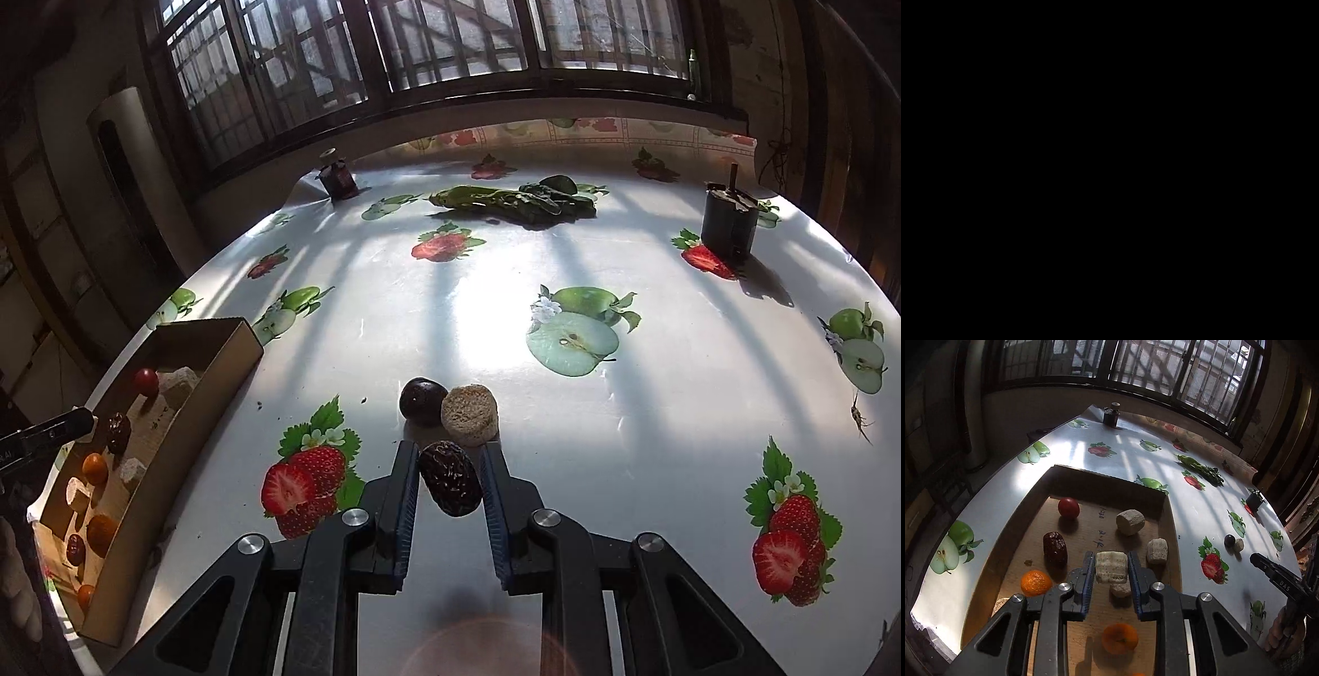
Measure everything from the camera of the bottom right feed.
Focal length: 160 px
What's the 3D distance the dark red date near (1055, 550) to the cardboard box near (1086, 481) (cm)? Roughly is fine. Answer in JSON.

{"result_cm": 14}

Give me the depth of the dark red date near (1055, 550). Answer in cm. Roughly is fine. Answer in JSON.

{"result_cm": 16}

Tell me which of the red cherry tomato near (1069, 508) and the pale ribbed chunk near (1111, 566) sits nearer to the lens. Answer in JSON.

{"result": "pale ribbed chunk"}

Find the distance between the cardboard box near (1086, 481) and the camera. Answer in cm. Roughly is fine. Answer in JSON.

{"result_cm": 26}

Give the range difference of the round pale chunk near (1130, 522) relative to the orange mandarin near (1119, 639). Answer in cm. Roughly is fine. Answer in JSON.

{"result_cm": 10}

